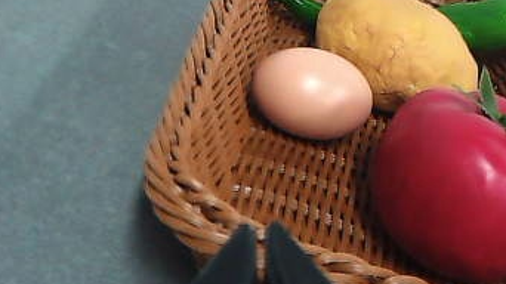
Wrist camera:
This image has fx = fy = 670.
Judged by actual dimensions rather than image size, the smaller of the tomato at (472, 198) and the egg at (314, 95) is the egg.
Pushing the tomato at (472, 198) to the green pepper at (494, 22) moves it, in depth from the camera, farther
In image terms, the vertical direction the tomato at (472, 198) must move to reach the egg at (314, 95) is up.
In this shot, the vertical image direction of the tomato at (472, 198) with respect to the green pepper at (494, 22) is down.
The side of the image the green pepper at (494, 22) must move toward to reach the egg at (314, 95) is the left.
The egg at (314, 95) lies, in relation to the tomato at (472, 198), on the left side of it in the image.
